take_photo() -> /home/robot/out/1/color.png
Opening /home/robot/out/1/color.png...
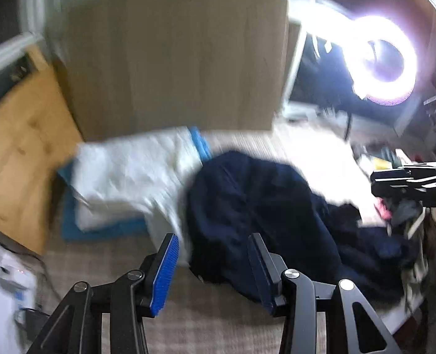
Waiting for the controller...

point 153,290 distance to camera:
6.5 centimetres.
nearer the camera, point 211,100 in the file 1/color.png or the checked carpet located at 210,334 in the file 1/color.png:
The checked carpet located at 210,334 in the file 1/color.png.
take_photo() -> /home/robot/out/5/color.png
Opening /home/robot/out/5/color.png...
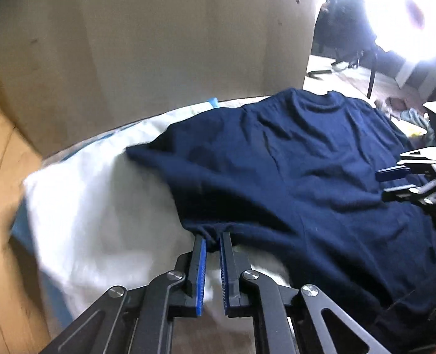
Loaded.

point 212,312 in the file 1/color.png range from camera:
23.4 centimetres.
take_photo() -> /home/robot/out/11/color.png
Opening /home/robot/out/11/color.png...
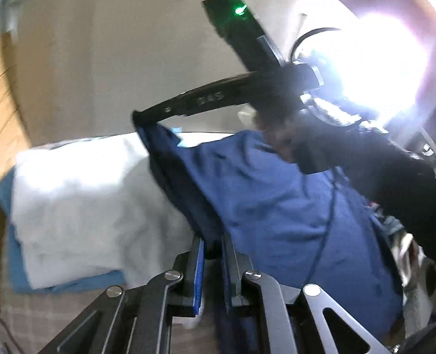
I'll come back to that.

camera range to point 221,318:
16.4 centimetres.
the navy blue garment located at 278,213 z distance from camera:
32.1 centimetres.
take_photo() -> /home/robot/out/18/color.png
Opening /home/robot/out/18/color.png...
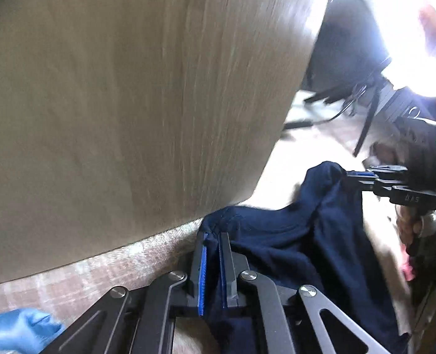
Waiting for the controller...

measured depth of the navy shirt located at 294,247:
13.7 centimetres.
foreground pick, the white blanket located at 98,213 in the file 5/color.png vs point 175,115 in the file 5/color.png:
The white blanket located at 98,213 in the file 5/color.png.
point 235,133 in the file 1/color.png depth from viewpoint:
51.6 centimetres.
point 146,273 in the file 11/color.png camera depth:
16.4 centimetres.
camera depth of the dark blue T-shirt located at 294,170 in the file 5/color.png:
22.8 centimetres.
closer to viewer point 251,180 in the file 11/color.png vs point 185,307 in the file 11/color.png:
Point 185,307 in the file 11/color.png.
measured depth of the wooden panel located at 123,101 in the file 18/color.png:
6.0 centimetres.
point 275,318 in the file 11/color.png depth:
4.6 centimetres.
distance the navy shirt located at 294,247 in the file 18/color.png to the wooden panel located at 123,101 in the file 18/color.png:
14.9 centimetres.
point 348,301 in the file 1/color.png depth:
4.7 centimetres.
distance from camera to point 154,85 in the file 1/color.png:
41.8 centimetres.
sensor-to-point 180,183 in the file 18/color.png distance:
10.8 centimetres.
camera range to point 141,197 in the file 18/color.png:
9.8 centimetres.
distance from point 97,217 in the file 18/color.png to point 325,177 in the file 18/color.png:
21.3 centimetres.
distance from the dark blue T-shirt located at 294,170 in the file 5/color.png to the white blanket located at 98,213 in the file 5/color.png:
23.8 centimetres.
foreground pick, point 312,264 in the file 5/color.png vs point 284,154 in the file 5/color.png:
Point 312,264 in the file 5/color.png.
